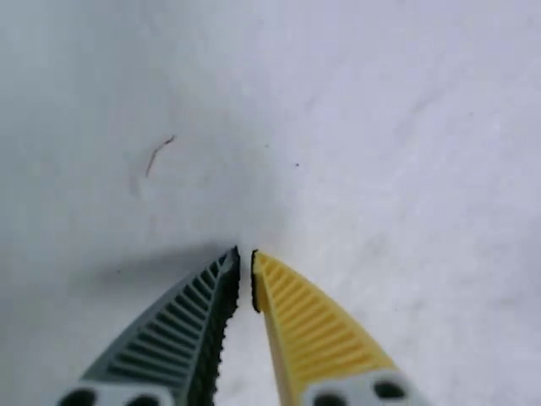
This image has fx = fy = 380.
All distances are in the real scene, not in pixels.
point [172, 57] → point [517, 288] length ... 0.154 metres.
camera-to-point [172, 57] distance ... 0.137 metres.
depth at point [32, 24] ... 0.132 metres.
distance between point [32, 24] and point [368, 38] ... 0.119 metres.
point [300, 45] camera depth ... 0.141 metres.
